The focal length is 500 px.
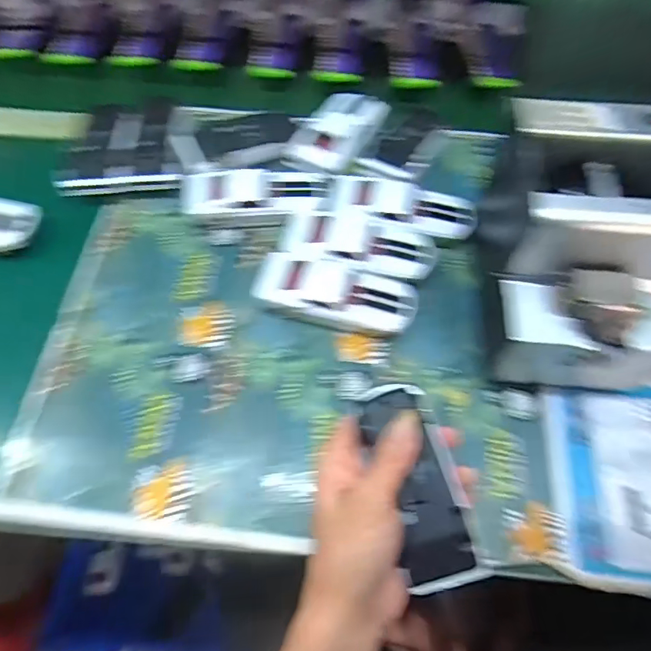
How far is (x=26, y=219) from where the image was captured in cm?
46.9

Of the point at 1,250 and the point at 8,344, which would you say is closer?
the point at 1,250

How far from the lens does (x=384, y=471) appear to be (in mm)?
310

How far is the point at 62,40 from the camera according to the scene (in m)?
0.598

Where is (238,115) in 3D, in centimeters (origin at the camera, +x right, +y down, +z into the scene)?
(-9.3, -22.6, 53.4)

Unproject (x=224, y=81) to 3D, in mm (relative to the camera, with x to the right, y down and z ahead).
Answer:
(-119, -287, 585)

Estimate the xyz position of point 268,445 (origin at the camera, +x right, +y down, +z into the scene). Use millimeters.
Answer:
(-45, 95, 394)

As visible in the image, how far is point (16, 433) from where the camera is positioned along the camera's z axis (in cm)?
39.8

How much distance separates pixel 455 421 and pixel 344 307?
0.131 meters

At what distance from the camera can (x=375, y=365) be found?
42.9 cm

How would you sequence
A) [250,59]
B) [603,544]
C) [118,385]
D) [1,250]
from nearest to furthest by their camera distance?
[603,544] → [118,385] → [1,250] → [250,59]

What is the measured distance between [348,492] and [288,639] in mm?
89

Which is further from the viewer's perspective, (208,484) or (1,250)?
(1,250)

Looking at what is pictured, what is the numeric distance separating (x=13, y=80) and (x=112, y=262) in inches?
11.68

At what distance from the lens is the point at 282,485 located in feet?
1.246

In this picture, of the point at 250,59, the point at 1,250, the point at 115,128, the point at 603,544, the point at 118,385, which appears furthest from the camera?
the point at 250,59

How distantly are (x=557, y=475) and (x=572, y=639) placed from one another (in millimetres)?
360

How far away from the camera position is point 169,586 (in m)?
0.963

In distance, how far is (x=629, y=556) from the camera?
0.361 metres

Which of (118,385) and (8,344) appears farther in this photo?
(8,344)

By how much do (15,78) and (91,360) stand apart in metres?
0.389

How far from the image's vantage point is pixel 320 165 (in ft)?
1.662

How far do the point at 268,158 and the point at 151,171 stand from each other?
0.381 ft
